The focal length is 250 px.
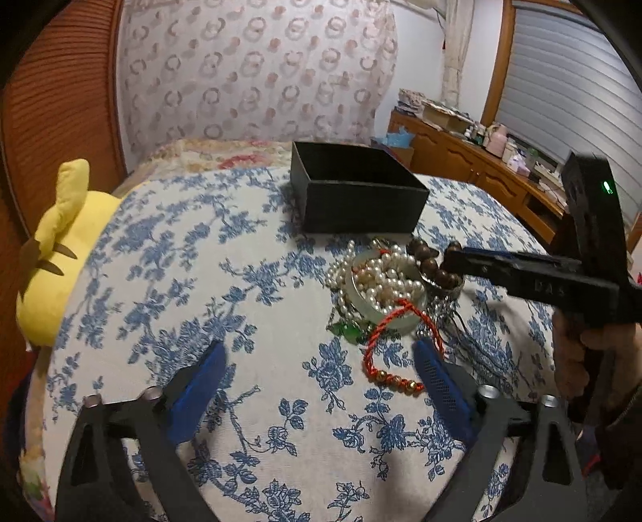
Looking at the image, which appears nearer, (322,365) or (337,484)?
(337,484)

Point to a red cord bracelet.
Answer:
(395, 349)

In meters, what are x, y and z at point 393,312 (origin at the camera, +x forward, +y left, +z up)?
(0.166, -0.051, -0.028)

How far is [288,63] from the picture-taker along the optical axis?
143.1 centimetres

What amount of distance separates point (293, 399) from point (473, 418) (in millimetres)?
103

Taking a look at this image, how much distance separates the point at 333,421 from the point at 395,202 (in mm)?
199

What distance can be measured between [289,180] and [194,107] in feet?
6.319

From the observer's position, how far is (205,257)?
20.3cm

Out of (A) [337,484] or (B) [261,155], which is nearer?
(A) [337,484]

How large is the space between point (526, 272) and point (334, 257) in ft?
0.521

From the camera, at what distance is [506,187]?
3.489ft

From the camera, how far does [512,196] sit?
1.038 metres

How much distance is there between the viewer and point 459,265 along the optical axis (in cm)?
17.6

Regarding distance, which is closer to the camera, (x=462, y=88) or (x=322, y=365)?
(x=322, y=365)

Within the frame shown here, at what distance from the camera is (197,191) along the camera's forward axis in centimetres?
28.2

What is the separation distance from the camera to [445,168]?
4.906 ft

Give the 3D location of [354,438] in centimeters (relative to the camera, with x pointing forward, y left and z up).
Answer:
(11.8, -1.9, -9.5)

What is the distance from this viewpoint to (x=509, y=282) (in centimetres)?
12.4
